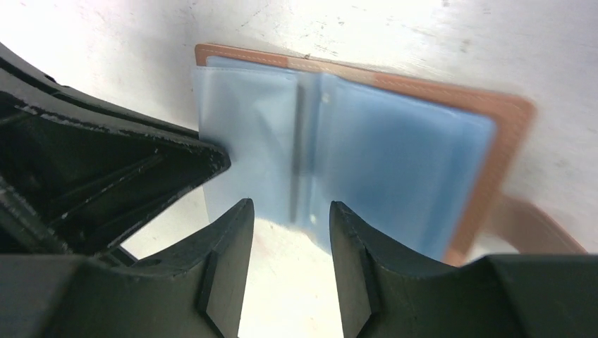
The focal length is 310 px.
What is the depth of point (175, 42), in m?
0.18
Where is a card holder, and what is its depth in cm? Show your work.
Location: (381, 151)
Endpoints: (199, 128), (468, 197)
Apparent size = √((468 − 199)² + (197 − 128)²) = 278 px
Physical size ≈ 13.7 cm
Distance = focal length × physical size ÷ apparent size = 310 × 13.7 ÷ 278 = 15.3 cm
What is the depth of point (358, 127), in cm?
14.5
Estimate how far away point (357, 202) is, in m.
0.16
